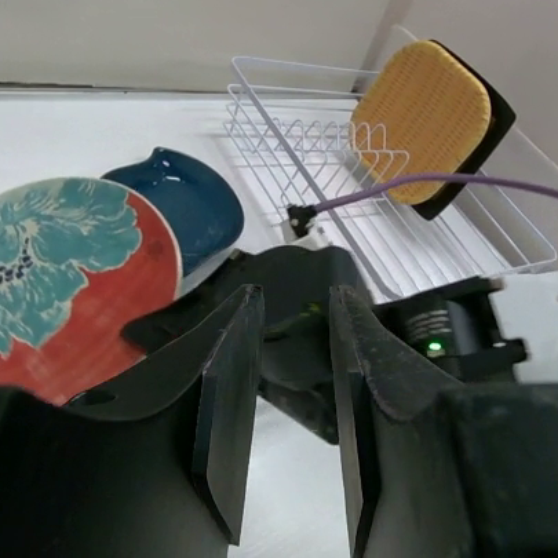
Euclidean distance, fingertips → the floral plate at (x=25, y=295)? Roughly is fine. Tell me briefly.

The fingertips are 362 mm from the floral plate at (x=25, y=295).

